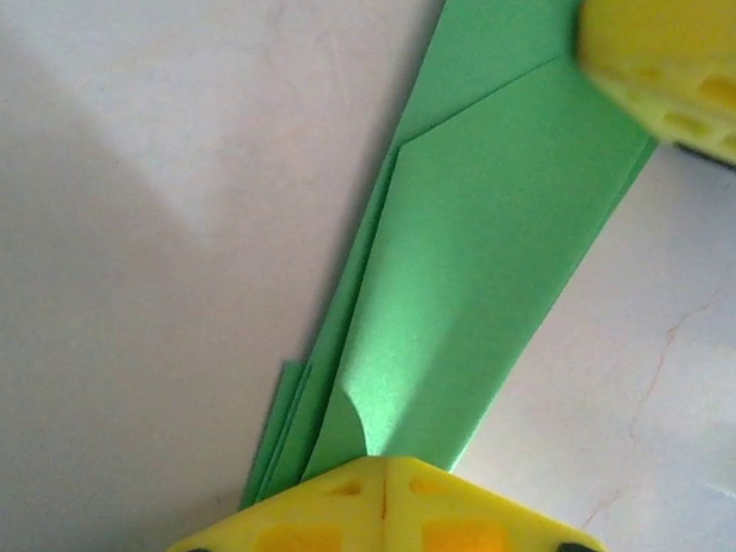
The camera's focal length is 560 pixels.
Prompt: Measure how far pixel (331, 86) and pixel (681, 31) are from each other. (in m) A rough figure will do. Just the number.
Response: 0.06

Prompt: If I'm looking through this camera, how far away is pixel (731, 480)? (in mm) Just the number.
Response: 180

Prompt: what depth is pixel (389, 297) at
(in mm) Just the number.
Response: 91

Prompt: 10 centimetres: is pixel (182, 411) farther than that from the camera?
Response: Nope

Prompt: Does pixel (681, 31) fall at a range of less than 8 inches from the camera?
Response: Yep

